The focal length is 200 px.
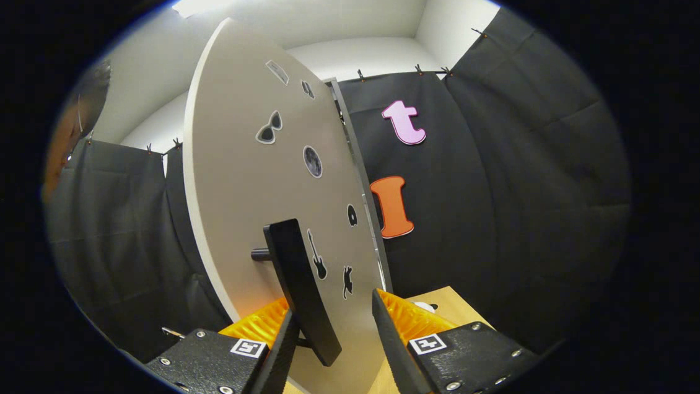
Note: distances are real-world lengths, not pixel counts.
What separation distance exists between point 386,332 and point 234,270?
0.10 metres

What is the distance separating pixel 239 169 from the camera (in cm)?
12.9

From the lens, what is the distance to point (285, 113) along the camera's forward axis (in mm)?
212

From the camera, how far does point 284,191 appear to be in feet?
0.57

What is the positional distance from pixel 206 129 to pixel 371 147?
0.75 meters

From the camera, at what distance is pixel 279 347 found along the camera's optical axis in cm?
6.7

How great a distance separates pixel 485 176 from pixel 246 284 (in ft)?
3.29

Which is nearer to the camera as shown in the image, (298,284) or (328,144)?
(298,284)

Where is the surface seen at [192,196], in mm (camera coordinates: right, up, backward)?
(-92, 1, -90)

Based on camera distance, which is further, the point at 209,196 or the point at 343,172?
the point at 343,172

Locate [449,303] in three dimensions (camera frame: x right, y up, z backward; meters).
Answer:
(0.359, -0.413, -0.539)

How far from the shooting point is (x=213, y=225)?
0.319ft

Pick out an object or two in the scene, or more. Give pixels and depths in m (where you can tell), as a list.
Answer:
- person (65,142)
- pale door (245,160): 0.137 m

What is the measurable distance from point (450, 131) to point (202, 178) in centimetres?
96.9

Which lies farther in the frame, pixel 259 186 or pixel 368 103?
pixel 368 103

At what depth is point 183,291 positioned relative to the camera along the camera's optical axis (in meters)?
0.61

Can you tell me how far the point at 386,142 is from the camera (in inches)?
31.85

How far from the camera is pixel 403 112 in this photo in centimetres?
80.9
